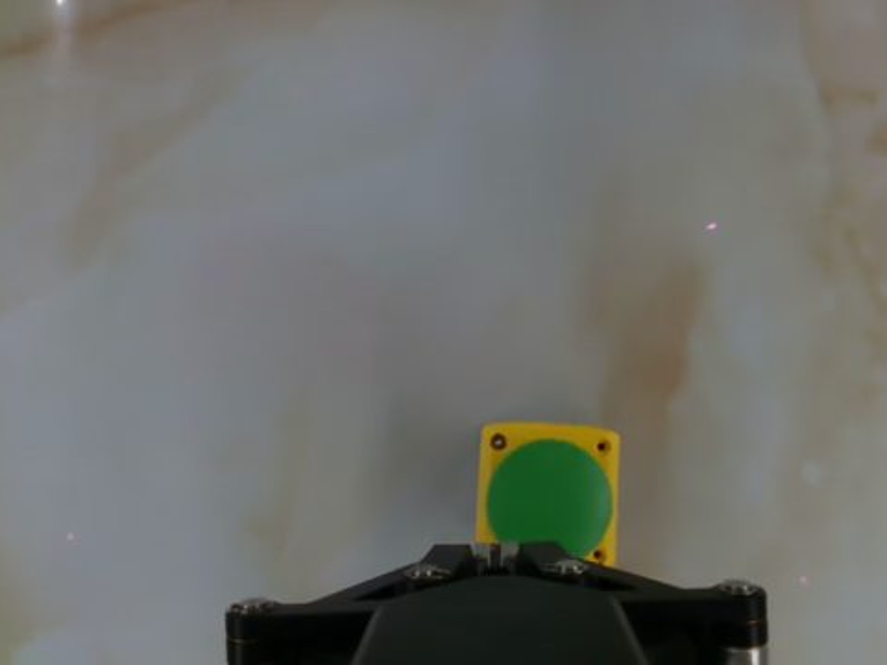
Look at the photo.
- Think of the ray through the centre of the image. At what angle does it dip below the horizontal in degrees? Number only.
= 85
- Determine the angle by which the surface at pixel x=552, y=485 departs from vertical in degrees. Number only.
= 84
